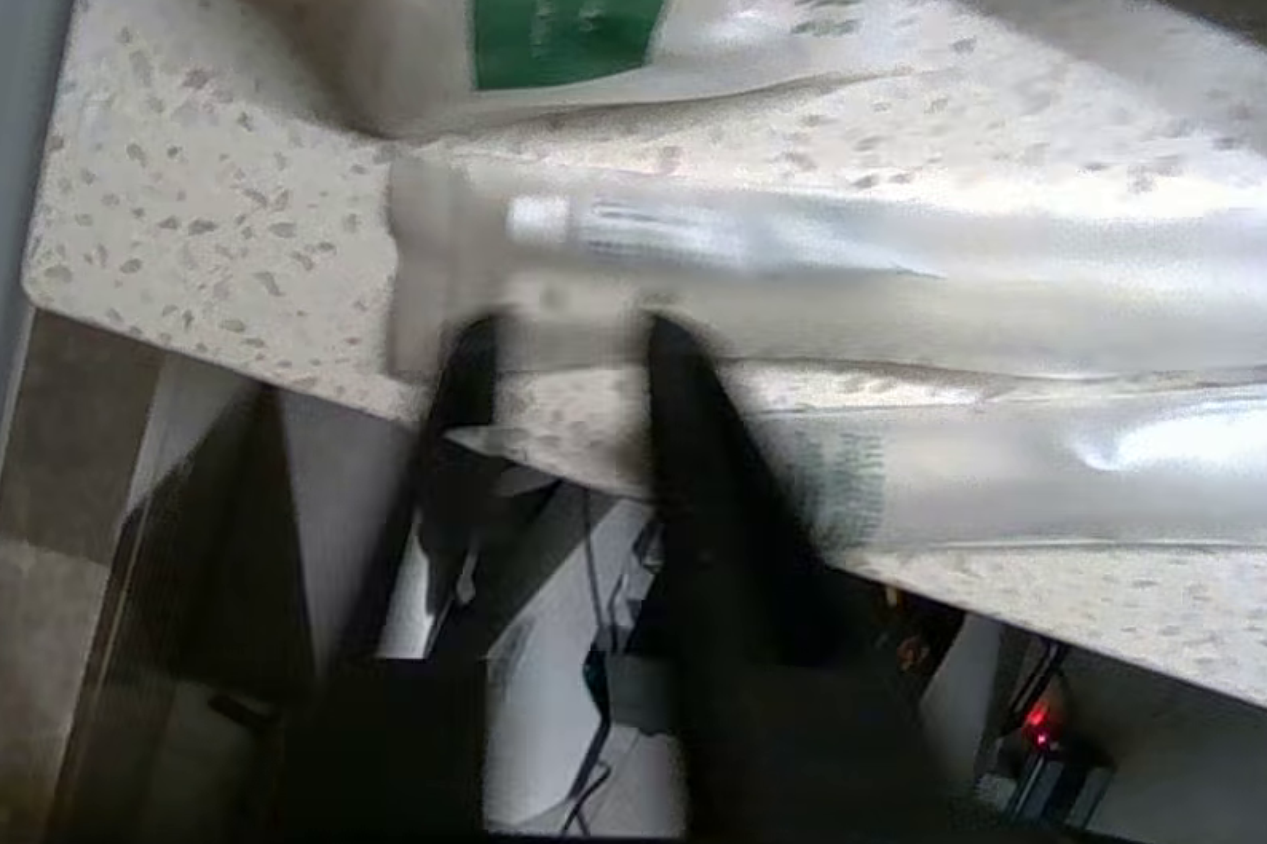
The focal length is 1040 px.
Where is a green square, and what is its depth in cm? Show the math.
Position in the image: (570, 2)
Edges: (471, 16), (661, 16)
Apparent size = 661 - 471 = 190 px
Actual size ≈ 2.8 cm
Distance = focal length · actual size / apparent size = 1040 · 2.8 / 190 = 15.3 cm
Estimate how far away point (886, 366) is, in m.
0.20
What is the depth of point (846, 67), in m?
0.17
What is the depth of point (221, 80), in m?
0.18
